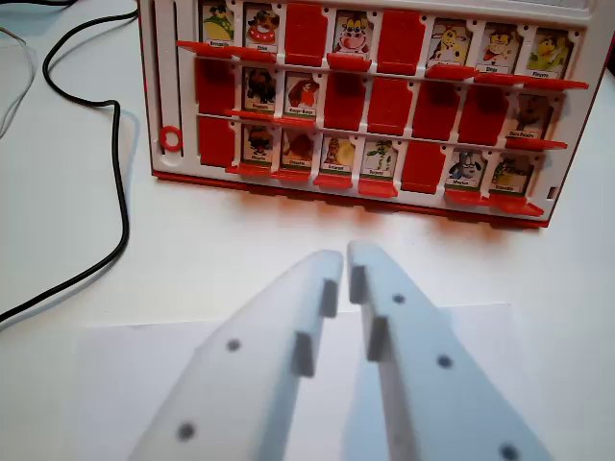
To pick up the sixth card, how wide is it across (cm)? 2.5 centimeters
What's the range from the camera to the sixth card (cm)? 21.7 centimeters
